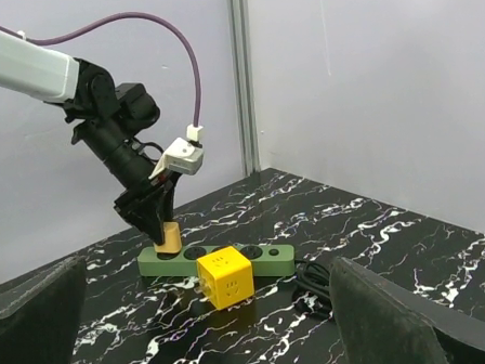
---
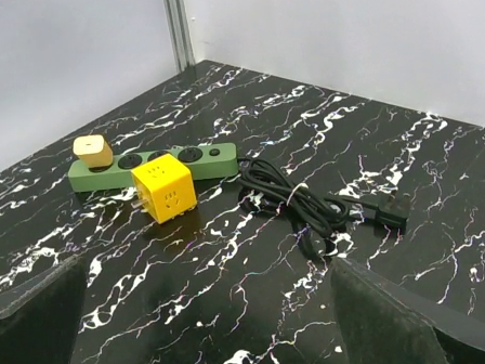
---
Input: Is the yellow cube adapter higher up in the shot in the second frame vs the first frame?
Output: Yes.
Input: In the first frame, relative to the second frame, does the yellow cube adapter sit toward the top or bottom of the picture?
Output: Bottom.
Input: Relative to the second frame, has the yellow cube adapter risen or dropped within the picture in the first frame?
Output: Dropped.
